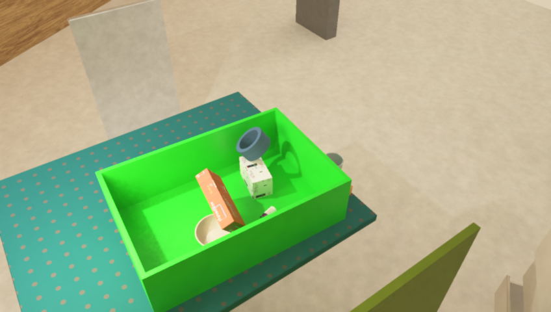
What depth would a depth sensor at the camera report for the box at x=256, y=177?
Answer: Approximately 1.32 m.
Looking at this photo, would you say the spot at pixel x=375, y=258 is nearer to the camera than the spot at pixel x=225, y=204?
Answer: No
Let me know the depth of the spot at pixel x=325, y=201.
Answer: About 1.18 m.
